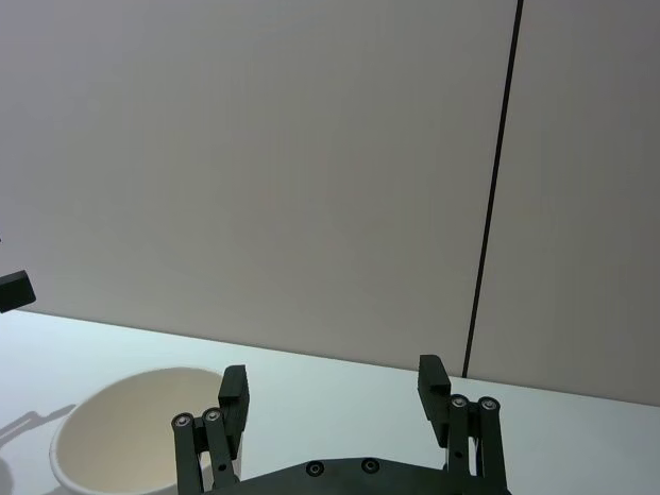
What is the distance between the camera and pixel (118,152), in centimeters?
About 42.4 centimeters.
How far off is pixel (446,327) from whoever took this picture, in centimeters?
About 40.8 centimeters.
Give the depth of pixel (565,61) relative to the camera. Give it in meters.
About 0.302 meters.
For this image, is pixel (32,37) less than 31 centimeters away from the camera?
No.
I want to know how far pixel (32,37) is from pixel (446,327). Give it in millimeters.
About 491 millimeters.
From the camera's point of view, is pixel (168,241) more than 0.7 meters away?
No.
